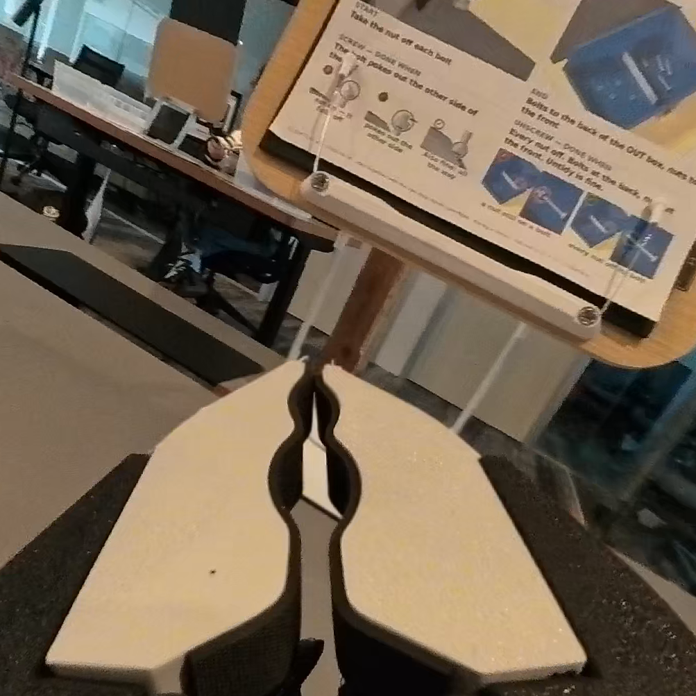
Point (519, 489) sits 0.09 m from the camera.
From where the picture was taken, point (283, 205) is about 1.94 m away.
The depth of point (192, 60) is 1.91 m.
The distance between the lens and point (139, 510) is 0.08 m.
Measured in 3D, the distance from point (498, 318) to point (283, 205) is 2.18 m.
